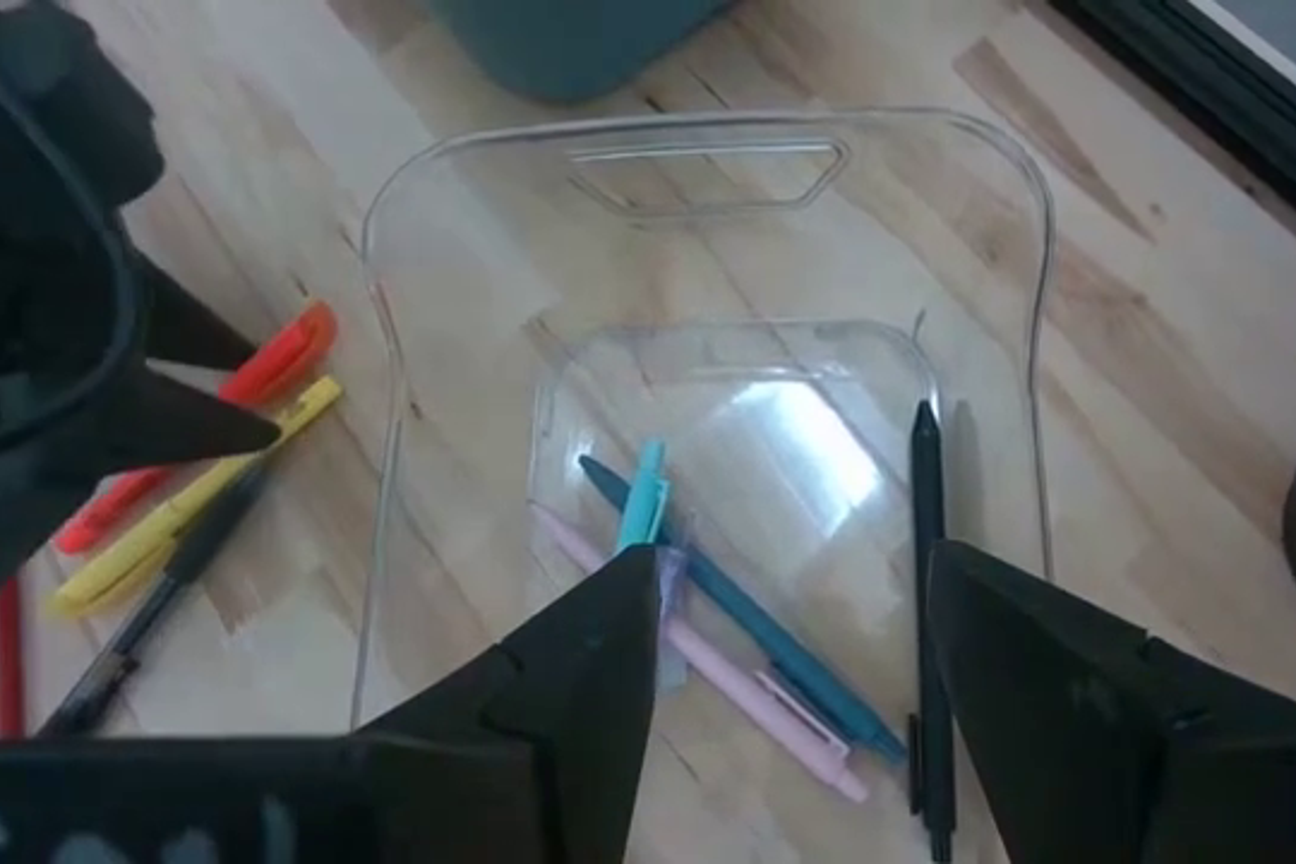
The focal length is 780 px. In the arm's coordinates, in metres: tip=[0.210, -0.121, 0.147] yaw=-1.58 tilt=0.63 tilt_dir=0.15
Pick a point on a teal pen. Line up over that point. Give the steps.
Teal pen: pixel (822, 687)
Going straight down, the gripper lands at: (805, 615)
Gap right in the picture ≈ 0.004 m
Gap up in the picture ≈ -0.024 m
Picture right, in the arm's axes = (cos(yaw), sin(yaw)) = (cos(-1.58), sin(-1.58)) = (-0.009, -1.000)
Picture up, in the arm's axes = (-sin(yaw), cos(yaw)) = (1.000, -0.009)
Move = gap right * picture right + gap up * picture up = 0.004 * (-0.009, -1.000) + (-0.024) * (1.000, -0.009) = (-0.024, -0.004) m
New position = tip + move = (0.210, -0.121) + (-0.024, -0.004) = (0.186, -0.125) m
Distance to move = sqrt((-0.024)^2 + (-0.004)^2) = 0.024 m
Lined up before moving (within 0.02 m)? 0.024 >= 0.02, so no
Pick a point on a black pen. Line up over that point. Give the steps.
Black pen: pixel (80, 711)
Going straight down, the gripper lands at: (805, 615)
Gap right in the picture ≈ -0.264 m
Gap up in the picture ≈ -0.036 m
Picture right, in the arm's axes = (cos(yaw), sin(yaw)) = (cos(-1.58), sin(-1.58)) = (-0.009, -1.000)
Picture up, in the arm's axes = (-sin(yaw), cos(yaw)) = (1.000, -0.009)
Move = gap right * picture right + gap up * picture up = -0.264 * (-0.009, -1.000) + (-0.036) * (1.000, -0.009) = (-0.034, 0.264) m
New position = tip + move = (0.210, -0.121) + (-0.034, 0.264) = (0.176, 0.143) m
Distance to move = sqrt((-0.034)^2 + 0.264^2) = 0.266 m
Lined up before moving (within 0.02 m)? 0.266 >= 0.02, so no
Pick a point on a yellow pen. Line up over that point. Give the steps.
Yellow pen: pixel (128, 562)
Going straight down, the gripper lands at: (805, 615)
Gap right in the picture ≈ -0.251 m
Gap up in the picture ≈ 0.017 m
Picture right, in the arm's axes = (cos(yaw), sin(yaw)) = (cos(-1.58), sin(-1.58)) = (-0.009, -1.000)
Picture up, in the arm's axes = (-sin(yaw), cos(yaw)) = (1.000, -0.009)
Move = gap right * picture right + gap up * picture up = -0.251 * (-0.009, -1.000) + 0.017 * (1.000, -0.009) = (0.019, 0.251) m
New position = tip + move = (0.210, -0.121) + (0.019, 0.251) = (0.229, 0.130) m
Distance to move = sqrt(0.019^2 + 0.251^2) = 0.252 m
Lined up before moving (within 0.02 m)? 0.252 >= 0.02, so no
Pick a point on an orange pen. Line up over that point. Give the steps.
Orange pen: pixel (282, 361)
Going straight down, the gripper lands at: (805, 615)
Gap right in the picture ≈ -0.204 m
Gap up in the picture ≈ 0.096 m
Picture right, in the arm's axes = (cos(yaw), sin(yaw)) = (cos(-1.58), sin(-1.58)) = (-0.009, -1.000)
Picture up, in the arm's axes = (-sin(yaw), cos(yaw)) = (1.000, -0.009)
Move = gap right * picture right + gap up * picture up = -0.204 * (-0.009, -1.000) + 0.096 * (1.000, -0.009) = (0.098, 0.203) m
New position = tip + move = (0.210, -0.121) + (0.098, 0.203) = (0.308, 0.082) m
Distance to move = sqrt(0.098^2 + 0.203^2) = 0.225 m
Lined up before moving (within 0.02 m)? 0.225 >= 0.02, so no
